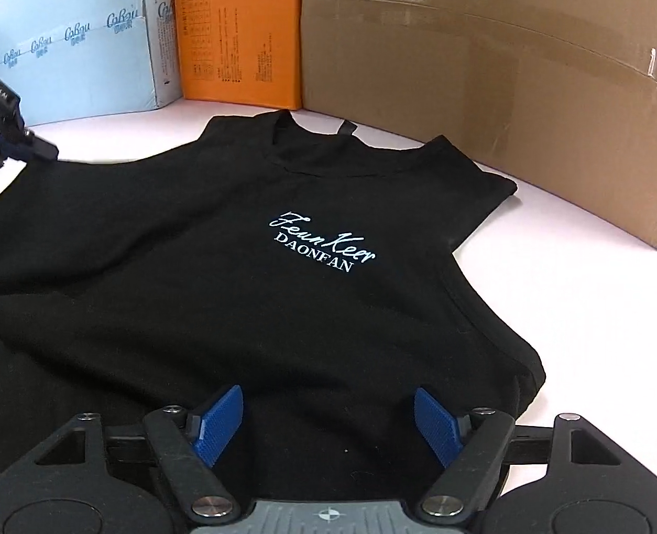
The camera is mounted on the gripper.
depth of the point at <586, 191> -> Around 29.6 cm.
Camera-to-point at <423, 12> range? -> The point at <423, 12> sits about 29.8 cm away.
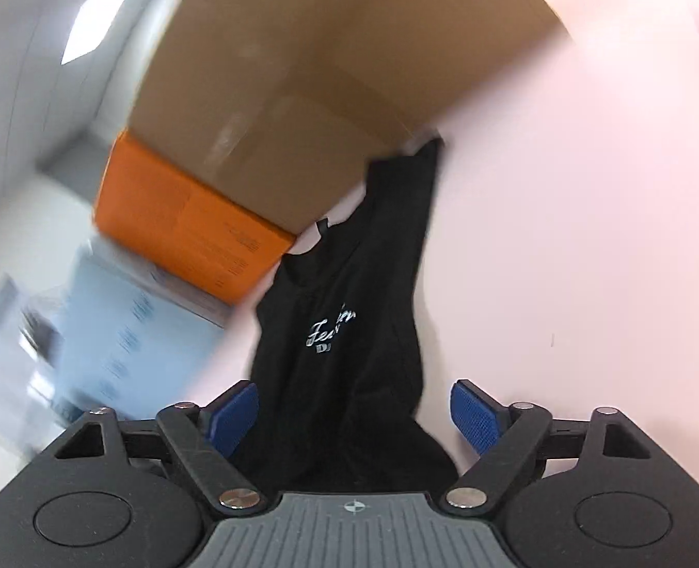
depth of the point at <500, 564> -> Around 4.0 cm.
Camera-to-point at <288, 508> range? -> The point at <288, 508> sits about 5.4 cm away.
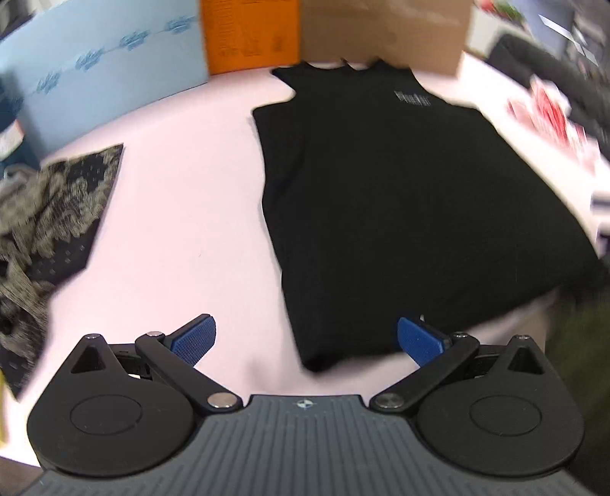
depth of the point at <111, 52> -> Around 32.0 cm.
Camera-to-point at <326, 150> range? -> The point at <326, 150> sits about 31.9 cm away.
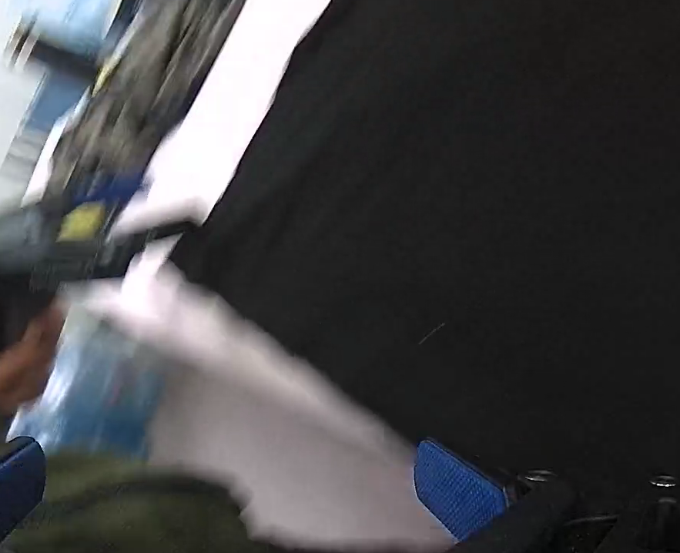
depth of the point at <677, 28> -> Around 16.7 cm.
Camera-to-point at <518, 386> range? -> The point at <518, 386> sits about 17.7 cm away.
